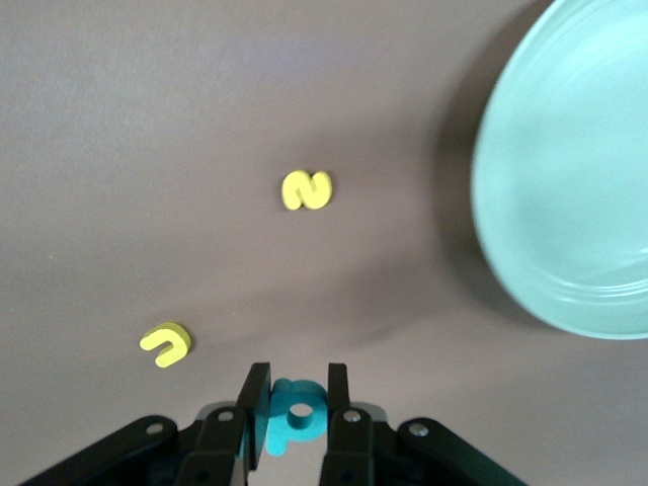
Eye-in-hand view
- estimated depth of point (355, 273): 22.8 cm
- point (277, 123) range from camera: 20.0 cm
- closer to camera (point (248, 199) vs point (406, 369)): Point (248, 199)
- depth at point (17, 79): 18.9 cm
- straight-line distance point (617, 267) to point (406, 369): 13.9 cm
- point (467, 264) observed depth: 22.8 cm
